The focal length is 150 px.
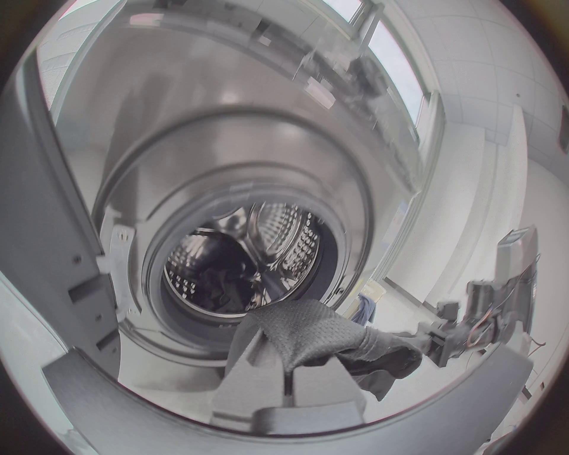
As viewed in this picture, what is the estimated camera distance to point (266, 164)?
0.147 metres

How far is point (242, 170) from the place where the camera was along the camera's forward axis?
0.139 meters

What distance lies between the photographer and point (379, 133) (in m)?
0.171

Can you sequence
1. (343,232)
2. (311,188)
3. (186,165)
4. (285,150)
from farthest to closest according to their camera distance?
(343,232) → (311,188) → (285,150) → (186,165)

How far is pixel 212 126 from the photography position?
10.9 cm

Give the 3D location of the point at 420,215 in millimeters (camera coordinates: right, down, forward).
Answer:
(2025, -171, 1817)

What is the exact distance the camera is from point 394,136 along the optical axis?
0.184 metres

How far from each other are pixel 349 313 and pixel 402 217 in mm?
463

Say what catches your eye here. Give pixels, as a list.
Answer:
- garment [320, 338]

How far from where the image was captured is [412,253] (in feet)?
6.073

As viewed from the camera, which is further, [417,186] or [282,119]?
[417,186]

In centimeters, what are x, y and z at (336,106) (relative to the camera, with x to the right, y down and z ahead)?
(5.6, -13.1, 13.5)

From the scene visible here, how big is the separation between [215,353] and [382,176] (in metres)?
0.453

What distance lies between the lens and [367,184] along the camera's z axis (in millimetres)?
211

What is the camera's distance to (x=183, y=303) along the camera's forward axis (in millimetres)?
239

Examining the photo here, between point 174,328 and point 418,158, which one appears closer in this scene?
point 174,328

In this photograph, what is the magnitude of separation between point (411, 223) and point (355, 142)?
7.665 feet
